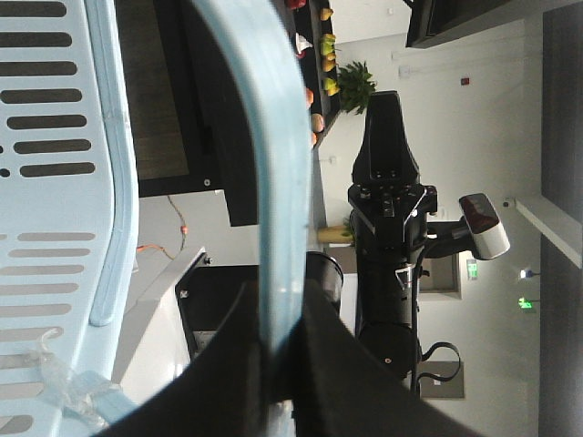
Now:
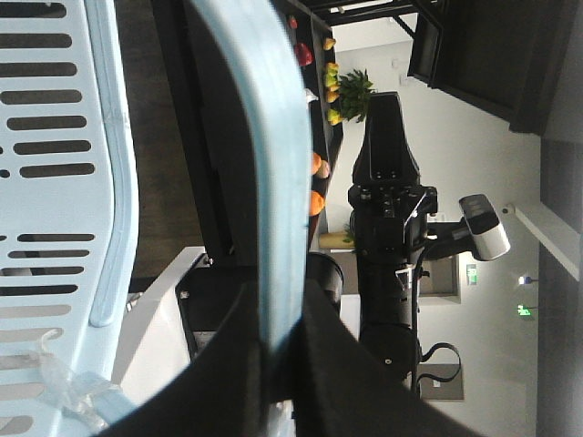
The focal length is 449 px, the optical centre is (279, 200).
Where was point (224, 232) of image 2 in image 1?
[205, 132]
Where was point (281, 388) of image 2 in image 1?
on the gripper
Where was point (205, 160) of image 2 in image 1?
[184, 47]
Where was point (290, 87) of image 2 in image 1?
moved
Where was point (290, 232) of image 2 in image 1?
moved
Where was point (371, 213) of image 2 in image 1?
moved
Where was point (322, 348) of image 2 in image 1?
on the gripper
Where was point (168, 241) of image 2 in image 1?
[147, 144]
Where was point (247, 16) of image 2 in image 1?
moved
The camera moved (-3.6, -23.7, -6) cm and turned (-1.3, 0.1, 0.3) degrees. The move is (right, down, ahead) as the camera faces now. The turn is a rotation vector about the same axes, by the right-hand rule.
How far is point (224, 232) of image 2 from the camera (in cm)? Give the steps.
Match in image 1: (205, 132)
Lens distortion: small
Corrected for the turn = (205, 132) rotated by (1.3, -0.1, -0.3) degrees = (204, 122)
Shift in y = 122 - 232 = -110 px
Pixels from centre = 122 - 200 = -78 px
Depth = (focal length * move down - pixels from centre * move ahead) / shift = (449 * (-23.7) - (-78) * (-6)) / (-110) = (-10641.3 - 468) / (-110) = -11109.3 / (-110) = 101.0 cm
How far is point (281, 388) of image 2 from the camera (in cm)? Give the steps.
Match in image 1: it moves with the camera, so can't triangulate
Depth by eye: about 9.5 cm
